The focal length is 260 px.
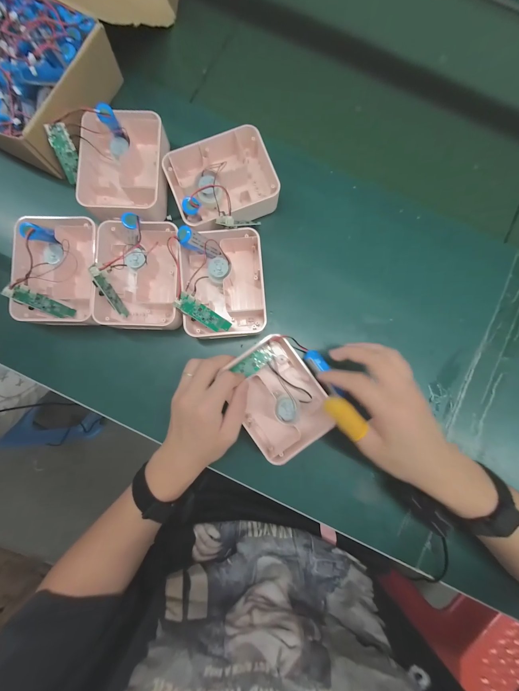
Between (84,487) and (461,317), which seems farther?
(84,487)

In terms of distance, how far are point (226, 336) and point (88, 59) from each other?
14.47 inches

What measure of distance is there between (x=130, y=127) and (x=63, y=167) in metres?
0.100

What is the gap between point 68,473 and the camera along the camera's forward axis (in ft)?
3.314

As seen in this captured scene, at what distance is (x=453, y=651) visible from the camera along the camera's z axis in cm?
55.5

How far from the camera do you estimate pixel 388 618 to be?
11.80 inches

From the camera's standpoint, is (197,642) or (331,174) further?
(331,174)

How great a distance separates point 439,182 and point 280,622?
0.584 m

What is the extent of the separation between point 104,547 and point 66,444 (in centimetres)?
87.5

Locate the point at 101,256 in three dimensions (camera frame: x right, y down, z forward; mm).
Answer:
(-196, -110, 326)

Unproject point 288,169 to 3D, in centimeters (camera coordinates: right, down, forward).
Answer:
(4.0, -24.6, 36.9)

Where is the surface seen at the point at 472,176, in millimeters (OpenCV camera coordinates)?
(310, -245, 386)

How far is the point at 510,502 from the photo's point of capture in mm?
242

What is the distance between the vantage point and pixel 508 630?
554 mm

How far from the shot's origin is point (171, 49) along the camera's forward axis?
38.9 cm

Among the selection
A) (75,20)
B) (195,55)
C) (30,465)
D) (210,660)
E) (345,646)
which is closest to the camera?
(210,660)

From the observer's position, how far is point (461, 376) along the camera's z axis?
13.79 inches

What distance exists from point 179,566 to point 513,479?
0.476 meters

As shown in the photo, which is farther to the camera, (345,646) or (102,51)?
(102,51)

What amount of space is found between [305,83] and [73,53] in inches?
12.26

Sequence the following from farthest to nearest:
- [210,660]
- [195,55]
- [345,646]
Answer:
[195,55] > [345,646] > [210,660]

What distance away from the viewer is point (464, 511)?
24.6cm

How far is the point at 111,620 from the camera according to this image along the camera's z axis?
0.839ft
